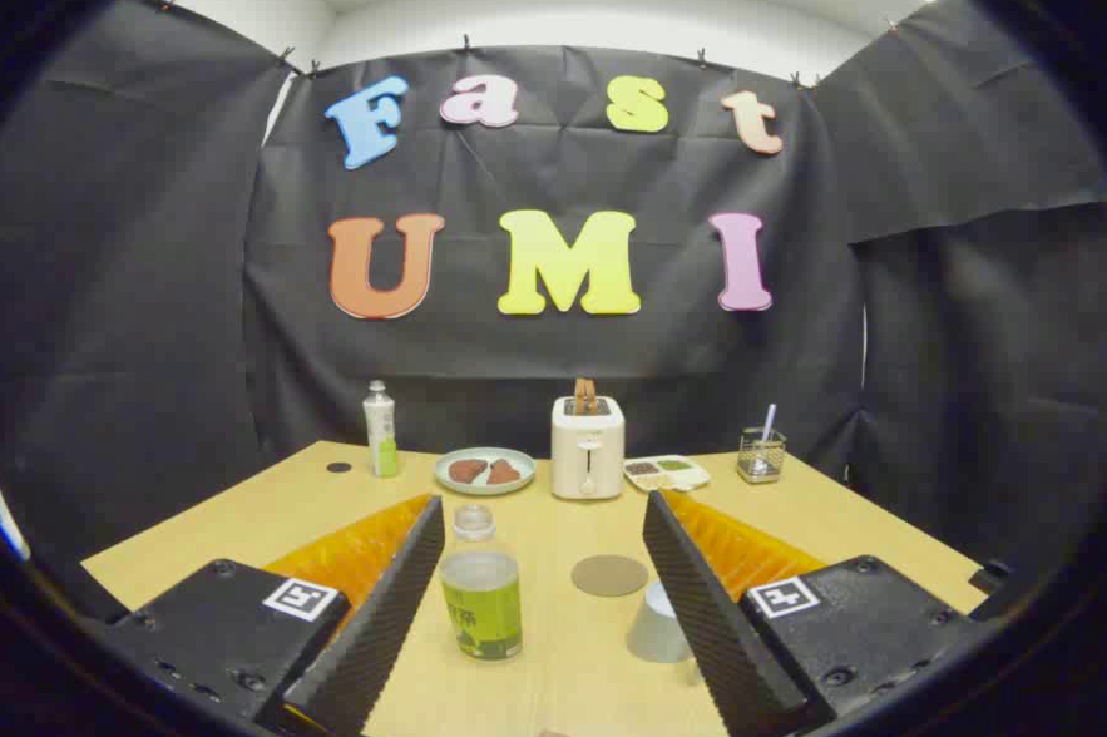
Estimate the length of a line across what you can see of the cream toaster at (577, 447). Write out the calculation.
True size ≈ 11.6 cm
Edge pixels: (552, 447), (623, 447)
Size in pixels = 623 - 552 = 71 px
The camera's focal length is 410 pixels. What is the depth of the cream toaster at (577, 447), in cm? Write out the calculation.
Distance = focal length * true size / size in pixels = 410 * 11.6 / 71 = 67.0 cm
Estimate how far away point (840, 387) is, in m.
0.932
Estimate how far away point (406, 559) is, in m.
0.098
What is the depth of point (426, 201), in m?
0.966
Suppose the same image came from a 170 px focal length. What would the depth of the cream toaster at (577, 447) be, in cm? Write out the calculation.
Distance = focal length * true size / size in pixels = 170 * 11.6 / 71 = 27.8 cm
